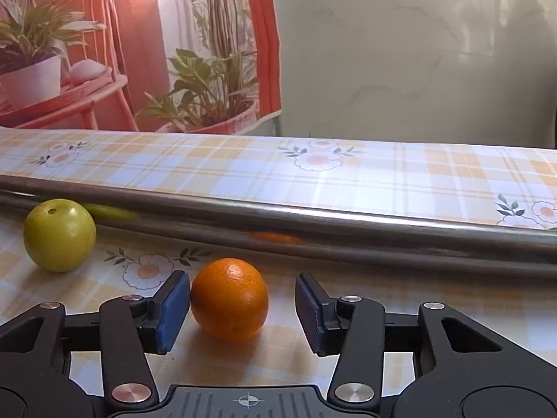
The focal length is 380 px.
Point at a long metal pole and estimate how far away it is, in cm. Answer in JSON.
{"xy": [440, 247], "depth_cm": 17.2}
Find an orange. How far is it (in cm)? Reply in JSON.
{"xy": [229, 293], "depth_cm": 15.2}
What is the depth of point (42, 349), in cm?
6.6
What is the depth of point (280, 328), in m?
0.17
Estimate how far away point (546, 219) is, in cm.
20.1
